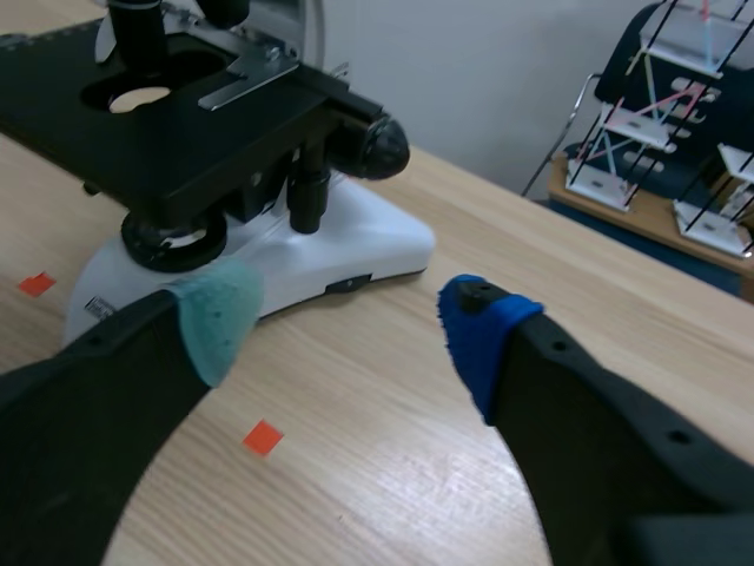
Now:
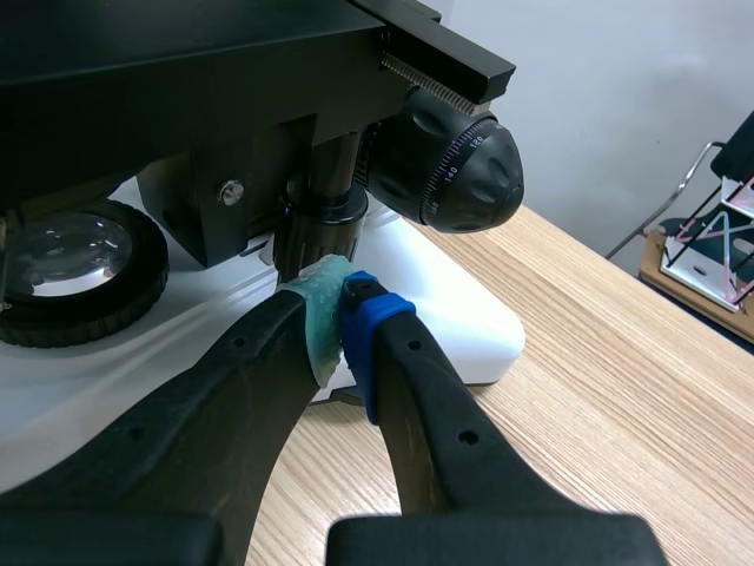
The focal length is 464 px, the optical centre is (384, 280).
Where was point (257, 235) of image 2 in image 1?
[268, 200]
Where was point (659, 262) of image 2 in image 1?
[563, 182]
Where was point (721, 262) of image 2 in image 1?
[611, 174]
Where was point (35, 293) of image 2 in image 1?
[171, 246]
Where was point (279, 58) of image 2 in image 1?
[295, 123]
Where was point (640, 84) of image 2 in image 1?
[528, 30]
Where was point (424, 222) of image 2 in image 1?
[361, 176]
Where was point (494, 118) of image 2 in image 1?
[387, 115]
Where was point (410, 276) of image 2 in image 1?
[359, 212]
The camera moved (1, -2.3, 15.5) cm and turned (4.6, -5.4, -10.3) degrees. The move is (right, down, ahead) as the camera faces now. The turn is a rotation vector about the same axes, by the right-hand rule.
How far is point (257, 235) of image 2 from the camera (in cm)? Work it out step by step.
Match in image 1: (268, 200)
Lens distortion: small
Corrected for the turn = (268, 200) rotated by (-4.6, 5.4, 10.3) degrees = (327, 224)
Shift in x = 327 − 257 = 70 px
Pixels from centre = 327 − 384 = -57 px
Depth = (focal length × move right − pixels from centre × move ahead) / shift = (464 × 1 − (-57) × 15.5) / 70 = (464 − (-883.5)) / 70 = 1347.5 / 70 = 19.2 cm
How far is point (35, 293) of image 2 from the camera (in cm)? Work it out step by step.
Match in image 1: (171, 246)
Lens distortion: small
Corrected for the turn = (171, 246) rotated by (-4.6, 5.4, 10.3) degrees = (228, 252)
Shift in x = 228 − 35 = 193 px
Pixels from centre = 228 − 384 = -156 px
Depth = (focal length × move right − pixels from centre × move ahead) / shift = (464 × 1 − (-156) × 15.5) / 193 = (464 − (-2418)) / 193 = 2882 / 193 = 14.9 cm
